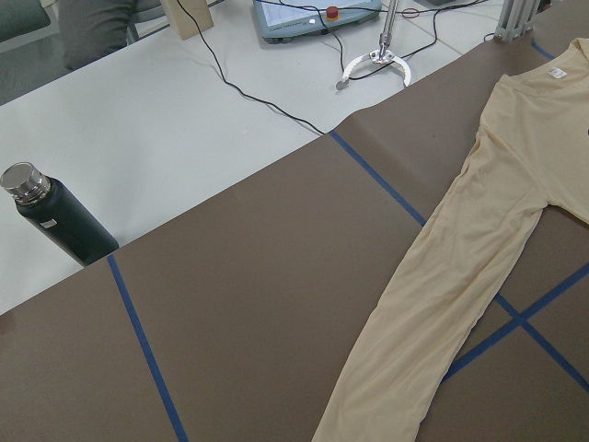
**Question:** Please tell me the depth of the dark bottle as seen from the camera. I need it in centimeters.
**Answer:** approx. 62.8 centimeters

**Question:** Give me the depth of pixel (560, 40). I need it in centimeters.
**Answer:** approx. 75.7 centimeters

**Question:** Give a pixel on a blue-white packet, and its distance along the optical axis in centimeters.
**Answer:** not in this picture

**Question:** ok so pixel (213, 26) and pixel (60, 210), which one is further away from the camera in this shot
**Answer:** pixel (213, 26)

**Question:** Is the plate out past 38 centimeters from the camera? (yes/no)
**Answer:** not in the image

